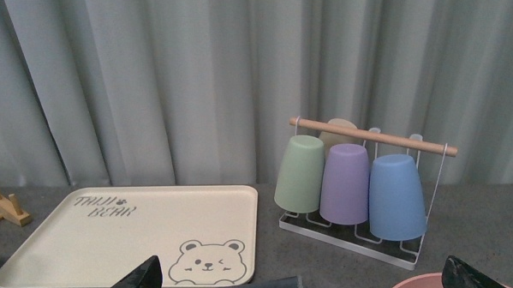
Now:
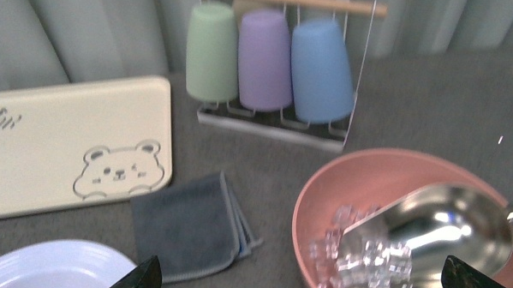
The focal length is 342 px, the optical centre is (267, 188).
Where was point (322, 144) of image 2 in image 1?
[393, 261]
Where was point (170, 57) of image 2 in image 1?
[259, 170]
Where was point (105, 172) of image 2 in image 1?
[196, 263]
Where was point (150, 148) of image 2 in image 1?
[236, 247]
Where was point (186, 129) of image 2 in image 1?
[268, 233]
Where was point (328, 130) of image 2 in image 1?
[399, 248]
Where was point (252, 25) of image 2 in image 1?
[337, 154]
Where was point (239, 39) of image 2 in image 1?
[325, 165]
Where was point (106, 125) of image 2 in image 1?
[201, 222]
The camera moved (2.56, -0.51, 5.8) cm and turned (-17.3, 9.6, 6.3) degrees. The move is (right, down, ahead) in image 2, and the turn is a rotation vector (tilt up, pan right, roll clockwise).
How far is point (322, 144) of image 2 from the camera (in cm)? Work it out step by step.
Same point in image 1: (393, 261)
Lens distortion: small
Without the rotation = (393, 261) rotated by (17.3, -9.6, -6.3) degrees = (331, 145)
Disparity in x = 331 − 322 = 9 px, too small to triangulate
Estimated depth ≈ 49.1 cm
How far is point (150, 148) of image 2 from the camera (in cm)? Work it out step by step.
Same point in image 1: (236, 247)
Lens distortion: small
Without the rotation = (236, 247) rotated by (17.3, -9.6, -6.3) degrees = (178, 149)
Disparity in x = 178 − 150 = 28 px
Pixels from centre = 178 − 267 = -89 px
Depth = (focal length × move right − pixels from centre × move ahead) / disparity = (342 × 2.56 − (-89) × 5.8) / 28 = (875.52 − (-516.2)) / 28 = 1391.72 / 28 = 49.7 cm
